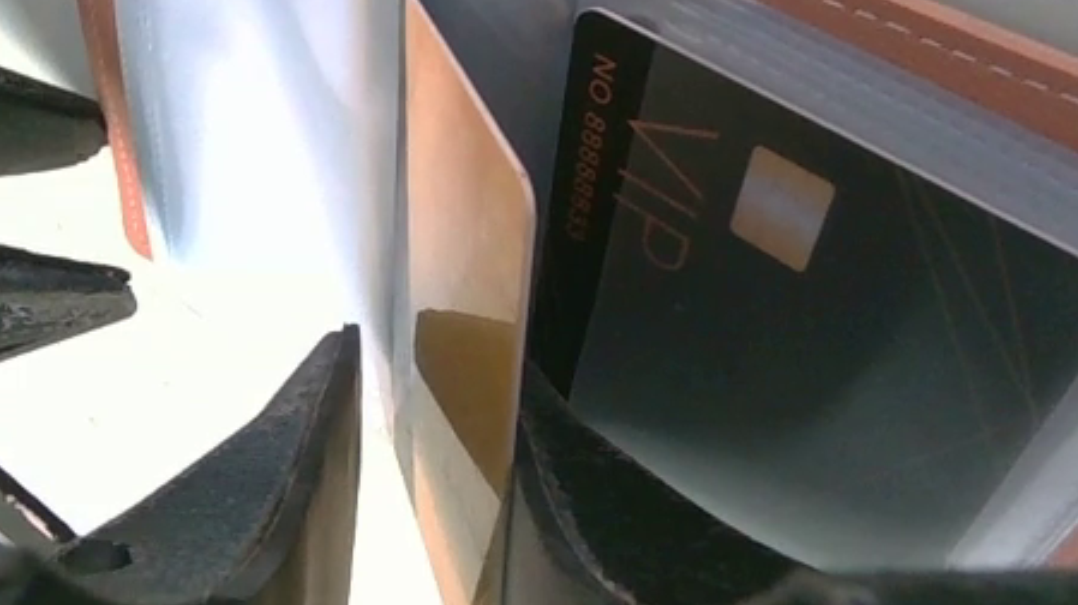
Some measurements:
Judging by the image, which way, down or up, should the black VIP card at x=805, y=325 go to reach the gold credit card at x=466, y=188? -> up
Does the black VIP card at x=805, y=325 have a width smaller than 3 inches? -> yes
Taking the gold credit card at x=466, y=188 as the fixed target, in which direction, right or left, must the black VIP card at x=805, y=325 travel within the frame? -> left
